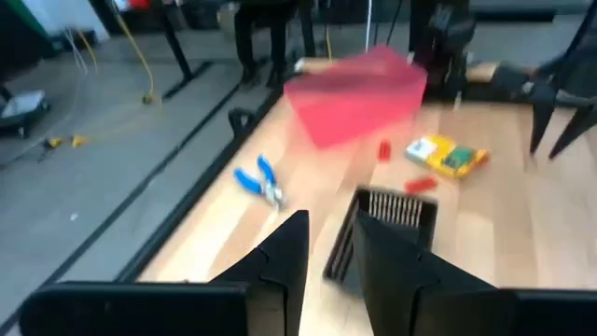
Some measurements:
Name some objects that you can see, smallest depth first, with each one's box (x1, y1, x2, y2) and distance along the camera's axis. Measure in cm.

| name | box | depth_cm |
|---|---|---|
| black plastic tray | [324, 188, 437, 283] | 43.8 |
| red block | [404, 176, 437, 193] | 50.5 |
| blue-handled pliers | [233, 155, 285, 208] | 53.3 |
| red block | [379, 141, 391, 161] | 57.8 |
| red block | [285, 47, 426, 148] | 71.7 |

